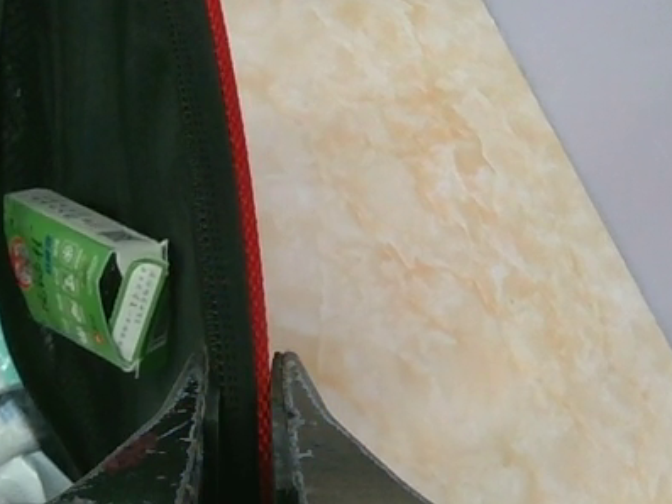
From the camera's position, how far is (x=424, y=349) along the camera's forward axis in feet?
1.553

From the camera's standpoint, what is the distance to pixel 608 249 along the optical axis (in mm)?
549

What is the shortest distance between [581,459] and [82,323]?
1.263 feet

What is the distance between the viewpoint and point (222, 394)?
114 mm

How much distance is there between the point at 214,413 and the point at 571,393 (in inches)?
16.95

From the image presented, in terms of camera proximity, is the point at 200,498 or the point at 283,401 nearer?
the point at 200,498

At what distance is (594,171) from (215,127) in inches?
18.59

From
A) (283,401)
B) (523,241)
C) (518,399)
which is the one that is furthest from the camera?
(523,241)

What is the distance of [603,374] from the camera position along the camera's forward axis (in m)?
0.510

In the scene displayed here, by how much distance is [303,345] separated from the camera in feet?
1.468

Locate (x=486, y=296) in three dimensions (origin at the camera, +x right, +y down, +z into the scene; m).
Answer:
(0.100, 0.030, 0.502)

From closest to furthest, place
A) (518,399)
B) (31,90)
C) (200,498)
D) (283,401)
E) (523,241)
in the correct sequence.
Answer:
(200,498)
(283,401)
(31,90)
(518,399)
(523,241)

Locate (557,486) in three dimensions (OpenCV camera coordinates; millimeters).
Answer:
(139, 148, 469)

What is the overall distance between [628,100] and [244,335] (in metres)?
0.459

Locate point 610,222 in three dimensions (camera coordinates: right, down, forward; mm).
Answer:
(199, -21, 553)

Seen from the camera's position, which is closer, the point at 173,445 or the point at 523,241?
the point at 173,445

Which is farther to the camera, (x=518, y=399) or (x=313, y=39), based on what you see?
(x=313, y=39)

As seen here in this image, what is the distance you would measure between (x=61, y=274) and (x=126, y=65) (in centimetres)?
6.3

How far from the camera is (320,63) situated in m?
0.527

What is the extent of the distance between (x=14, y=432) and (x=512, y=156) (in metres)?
0.387

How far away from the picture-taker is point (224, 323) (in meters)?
0.125

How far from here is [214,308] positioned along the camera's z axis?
126 millimetres

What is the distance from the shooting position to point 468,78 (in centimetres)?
56.5
